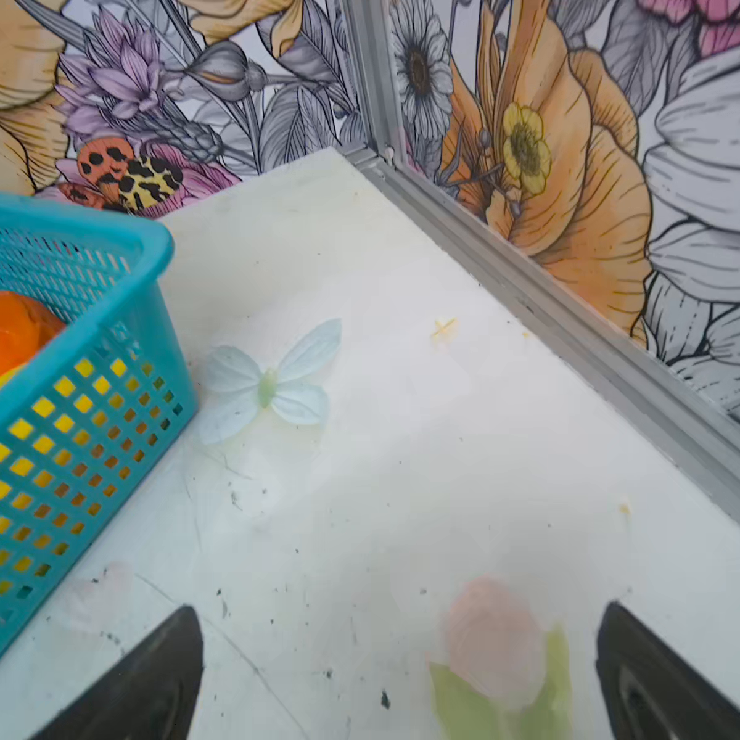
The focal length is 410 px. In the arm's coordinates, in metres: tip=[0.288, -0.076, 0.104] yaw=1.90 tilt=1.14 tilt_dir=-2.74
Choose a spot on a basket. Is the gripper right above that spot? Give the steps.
Basket: at (10, 512)
Going straight down, the gripper lands at: (433, 678)
Gap right in the image: about -0.170 m
Gap up in the image: about 0.054 m
Image right, in the arm's axes = (cos(yaw), sin(yaw)) = (cos(1.90), sin(1.90)) = (-0.323, 0.946)
Image up, in the arm's axes = (-sin(yaw), cos(yaw)) = (-0.946, -0.323)
Move = gap right * image right + gap up * image up = -0.170 * (-0.323, 0.946) + 0.054 * (-0.946, -0.323) = (0.004, -0.178) m
Goal = tip + move = (0.288, -0.076) + (0.004, -0.178) = (0.292, -0.254) m
Length of the move = sqrt(0.004^2 + (-0.178)^2) = 0.178 m
Lined up (within 0.02 m)? 0.178 >= 0.02, so no
